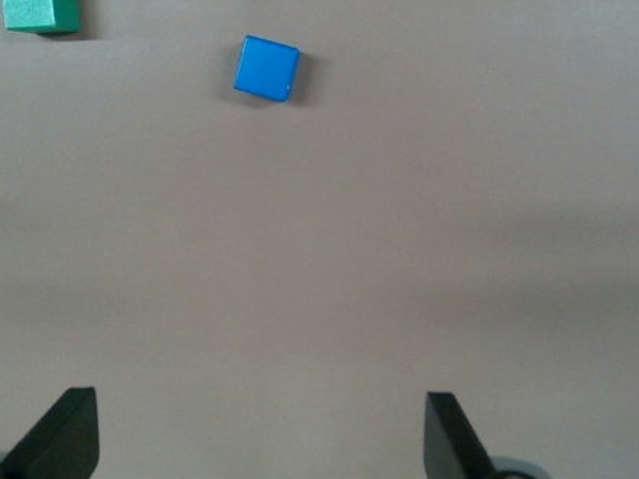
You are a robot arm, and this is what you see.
> How wide is the blue block at (266, 69) where the fingers would close on it? Measure in inches. Leave out the unit.
1.9
> How far does the blue block at (266, 69) lie from the point of view of this shot? Measure in inches. Leave out the unit.
19.1
